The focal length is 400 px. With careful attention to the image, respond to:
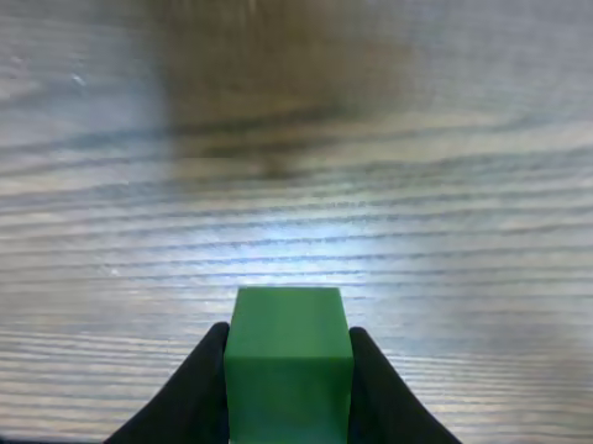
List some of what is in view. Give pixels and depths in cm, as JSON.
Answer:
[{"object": "green cube", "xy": [287, 378], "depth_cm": 8.1}, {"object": "wooden table", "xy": [77, 185], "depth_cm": 16.3}]

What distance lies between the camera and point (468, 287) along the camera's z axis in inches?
7.41

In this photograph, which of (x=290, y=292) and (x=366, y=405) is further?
(x=290, y=292)

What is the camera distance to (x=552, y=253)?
181mm

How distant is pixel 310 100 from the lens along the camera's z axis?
15.1cm

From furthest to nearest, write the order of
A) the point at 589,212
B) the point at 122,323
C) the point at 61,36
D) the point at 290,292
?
1. the point at 122,323
2. the point at 589,212
3. the point at 61,36
4. the point at 290,292

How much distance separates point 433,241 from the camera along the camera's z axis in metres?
0.18

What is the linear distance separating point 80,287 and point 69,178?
0.06m

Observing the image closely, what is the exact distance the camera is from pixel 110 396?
216 mm

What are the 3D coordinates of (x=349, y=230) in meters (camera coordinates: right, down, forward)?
(0.022, 0.004, 0.174)

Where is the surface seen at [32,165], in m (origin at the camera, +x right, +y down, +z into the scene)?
(-0.106, -0.023, 0.159)

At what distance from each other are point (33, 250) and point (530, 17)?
0.22m

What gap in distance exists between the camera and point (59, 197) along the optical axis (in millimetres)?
165

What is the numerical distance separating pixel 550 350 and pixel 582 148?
10.7cm

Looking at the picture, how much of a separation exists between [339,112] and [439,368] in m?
0.14

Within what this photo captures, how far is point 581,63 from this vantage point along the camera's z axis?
5.77 inches

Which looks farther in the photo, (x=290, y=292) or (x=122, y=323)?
(x=122, y=323)

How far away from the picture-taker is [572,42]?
14.3 centimetres
